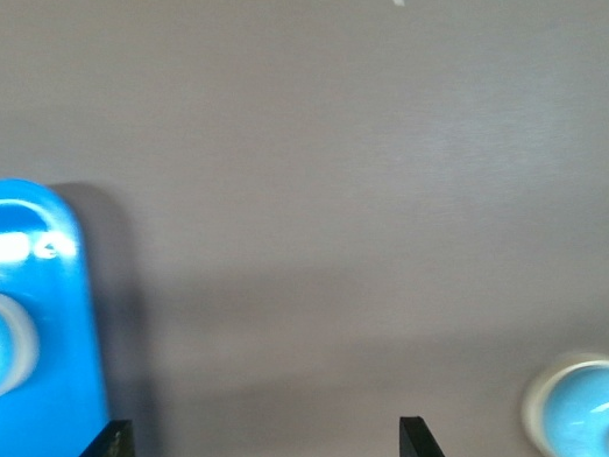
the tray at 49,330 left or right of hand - Left
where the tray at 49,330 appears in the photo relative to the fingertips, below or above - Above
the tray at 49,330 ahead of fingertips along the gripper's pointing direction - 0.111 m
